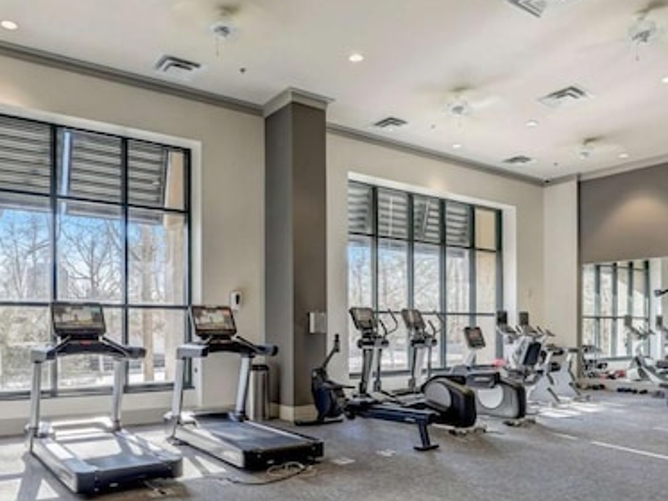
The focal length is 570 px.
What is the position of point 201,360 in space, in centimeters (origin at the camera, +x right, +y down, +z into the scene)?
(-176, 145, 727)

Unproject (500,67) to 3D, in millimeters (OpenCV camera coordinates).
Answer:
(1969, -2194, 7096)

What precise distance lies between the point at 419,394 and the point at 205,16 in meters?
5.11

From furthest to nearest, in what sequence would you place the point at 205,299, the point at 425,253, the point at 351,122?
the point at 425,253
the point at 351,122
the point at 205,299

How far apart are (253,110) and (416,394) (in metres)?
4.56

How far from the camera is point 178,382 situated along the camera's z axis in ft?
19.8

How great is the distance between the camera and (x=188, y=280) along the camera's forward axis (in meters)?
7.46

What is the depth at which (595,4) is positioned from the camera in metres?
5.79

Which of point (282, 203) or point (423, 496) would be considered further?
point (282, 203)

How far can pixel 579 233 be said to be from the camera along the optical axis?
12179 millimetres

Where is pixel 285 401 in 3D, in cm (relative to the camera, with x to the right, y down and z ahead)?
(-65, 200, 737)

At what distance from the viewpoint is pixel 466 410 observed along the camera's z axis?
6368mm

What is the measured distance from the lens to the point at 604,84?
7.68m

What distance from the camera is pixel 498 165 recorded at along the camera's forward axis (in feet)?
37.8

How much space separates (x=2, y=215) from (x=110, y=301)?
158 cm

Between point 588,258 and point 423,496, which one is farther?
point 588,258

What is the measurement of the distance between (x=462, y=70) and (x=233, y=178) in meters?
3.25

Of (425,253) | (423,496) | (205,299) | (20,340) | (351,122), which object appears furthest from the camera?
(425,253)

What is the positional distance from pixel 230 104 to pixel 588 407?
7.05 metres

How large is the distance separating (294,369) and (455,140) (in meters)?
5.03

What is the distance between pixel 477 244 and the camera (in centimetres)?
1185

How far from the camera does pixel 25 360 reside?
6176 millimetres

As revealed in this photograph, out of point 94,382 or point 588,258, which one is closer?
point 94,382
